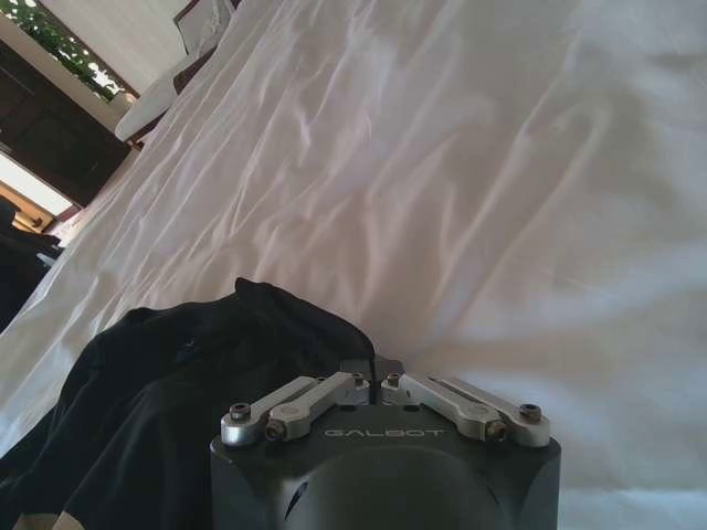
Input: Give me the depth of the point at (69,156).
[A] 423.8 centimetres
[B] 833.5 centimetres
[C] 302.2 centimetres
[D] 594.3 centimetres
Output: A
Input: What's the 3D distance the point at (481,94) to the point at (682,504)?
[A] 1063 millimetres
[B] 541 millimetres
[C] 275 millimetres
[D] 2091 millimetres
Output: C
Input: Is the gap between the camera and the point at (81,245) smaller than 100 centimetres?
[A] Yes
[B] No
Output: A
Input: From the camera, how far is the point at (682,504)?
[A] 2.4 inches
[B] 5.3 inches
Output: B
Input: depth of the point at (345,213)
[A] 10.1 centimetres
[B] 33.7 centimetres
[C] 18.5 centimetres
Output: B
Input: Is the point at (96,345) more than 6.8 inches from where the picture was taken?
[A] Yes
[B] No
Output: A
